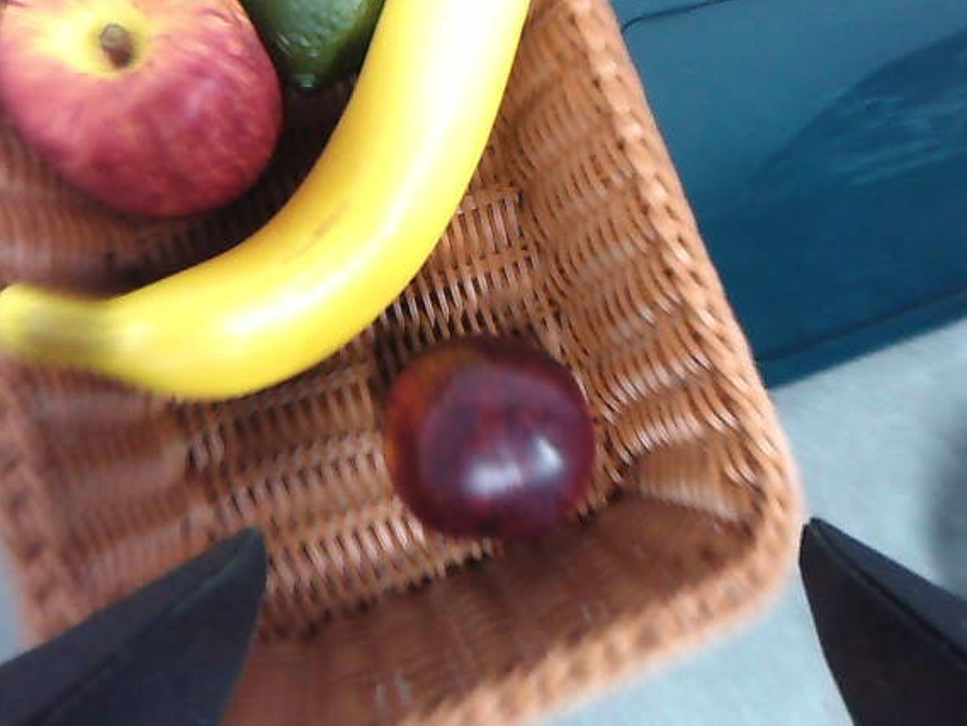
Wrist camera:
Find the left/right offset of the banana at (318,242) relative to the tips of the gripper.
A) 2.5 in left B) 2.5 in right
A)
By how much, and which way, is the wicker basket at (694,359) off to the side of the gripper?
A) 1.8 in right B) 1.8 in left
A)
how far sideways is the red apple at (133,79) from the tool tip
A) 4.1 in right B) 4.1 in left
B)
